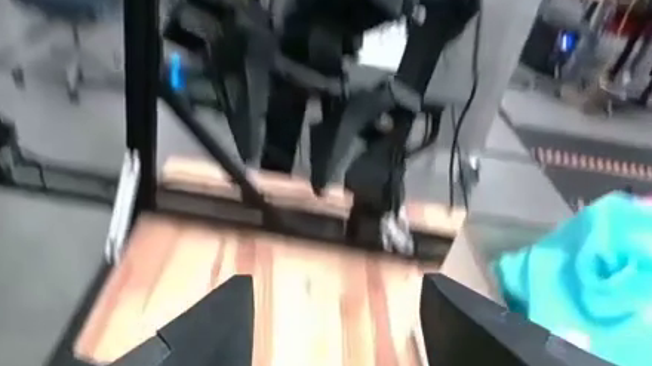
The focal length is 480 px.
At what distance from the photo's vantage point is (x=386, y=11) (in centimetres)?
29.4

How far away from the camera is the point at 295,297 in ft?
2.32

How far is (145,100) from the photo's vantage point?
0.67 metres

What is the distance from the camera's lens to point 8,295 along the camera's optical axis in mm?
1566

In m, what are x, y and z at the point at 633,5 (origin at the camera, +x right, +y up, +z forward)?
(2.816, 1.630, 4.732)

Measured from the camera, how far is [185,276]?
0.69 metres

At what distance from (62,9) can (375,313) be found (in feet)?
9.34

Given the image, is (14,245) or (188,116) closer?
(188,116)

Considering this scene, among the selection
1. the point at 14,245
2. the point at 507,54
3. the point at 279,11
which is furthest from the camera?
the point at 507,54

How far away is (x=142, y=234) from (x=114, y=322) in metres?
0.18

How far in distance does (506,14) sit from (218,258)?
2.11 meters

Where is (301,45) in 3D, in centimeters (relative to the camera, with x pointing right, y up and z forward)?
(-1.6, 8.2, 29.1)

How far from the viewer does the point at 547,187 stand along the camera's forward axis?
3.22 metres

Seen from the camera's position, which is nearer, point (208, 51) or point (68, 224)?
point (208, 51)

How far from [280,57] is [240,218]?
0.56m

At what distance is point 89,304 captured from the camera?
60.8 cm

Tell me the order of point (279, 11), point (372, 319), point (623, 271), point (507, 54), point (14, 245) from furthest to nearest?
1. point (507, 54)
2. point (14, 245)
3. point (372, 319)
4. point (623, 271)
5. point (279, 11)

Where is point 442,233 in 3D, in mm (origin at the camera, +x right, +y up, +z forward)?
(212, -95, 899)

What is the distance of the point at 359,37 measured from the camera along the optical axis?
30.9cm

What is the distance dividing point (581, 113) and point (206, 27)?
4.92 m

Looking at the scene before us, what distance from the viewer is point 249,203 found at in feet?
2.60

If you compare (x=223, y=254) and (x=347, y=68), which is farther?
(x=223, y=254)
